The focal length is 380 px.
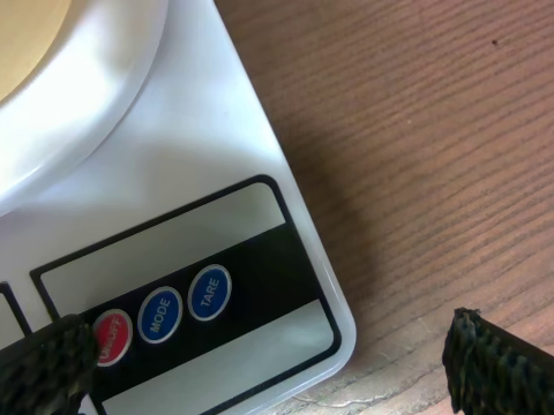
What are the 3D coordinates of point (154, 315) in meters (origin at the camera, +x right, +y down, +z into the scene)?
(-0.033, 0.029, 0.099)

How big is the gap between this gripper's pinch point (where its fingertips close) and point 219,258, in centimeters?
2.5

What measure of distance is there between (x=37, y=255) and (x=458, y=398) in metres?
0.113

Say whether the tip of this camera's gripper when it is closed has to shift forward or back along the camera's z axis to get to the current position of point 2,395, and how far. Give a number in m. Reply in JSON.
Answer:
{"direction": "back", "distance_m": 0.030}

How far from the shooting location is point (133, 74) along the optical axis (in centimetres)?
9.4

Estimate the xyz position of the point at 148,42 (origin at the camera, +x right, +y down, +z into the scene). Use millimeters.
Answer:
(-33, -42, 95)

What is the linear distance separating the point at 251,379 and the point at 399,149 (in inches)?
3.57

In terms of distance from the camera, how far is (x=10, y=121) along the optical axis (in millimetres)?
83

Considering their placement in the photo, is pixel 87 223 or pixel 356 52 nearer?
pixel 87 223

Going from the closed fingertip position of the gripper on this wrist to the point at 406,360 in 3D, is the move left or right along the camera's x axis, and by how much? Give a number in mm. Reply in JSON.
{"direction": "right", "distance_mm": 46}

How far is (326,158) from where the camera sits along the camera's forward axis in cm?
13.0

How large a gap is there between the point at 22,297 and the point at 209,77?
76mm

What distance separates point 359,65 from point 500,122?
0.188 ft

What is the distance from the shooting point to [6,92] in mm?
82

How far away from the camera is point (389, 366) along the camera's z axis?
12.4 centimetres

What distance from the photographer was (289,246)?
10.5 centimetres

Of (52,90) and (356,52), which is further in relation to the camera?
(356,52)

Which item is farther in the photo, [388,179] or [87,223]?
[388,179]

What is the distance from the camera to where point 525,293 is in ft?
0.438

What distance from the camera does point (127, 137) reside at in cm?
9.9

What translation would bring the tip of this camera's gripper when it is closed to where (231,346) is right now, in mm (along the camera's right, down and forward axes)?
(-10, 4, 7)

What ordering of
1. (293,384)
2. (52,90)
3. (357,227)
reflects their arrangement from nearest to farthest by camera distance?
(52,90), (293,384), (357,227)

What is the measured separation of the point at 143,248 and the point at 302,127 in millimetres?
67

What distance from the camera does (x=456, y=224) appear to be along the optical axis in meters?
0.133

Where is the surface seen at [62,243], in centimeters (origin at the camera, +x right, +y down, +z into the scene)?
(-5.5, 0.9, 9.5)

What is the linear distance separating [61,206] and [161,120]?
0.034 metres

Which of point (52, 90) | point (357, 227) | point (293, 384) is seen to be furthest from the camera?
point (357, 227)
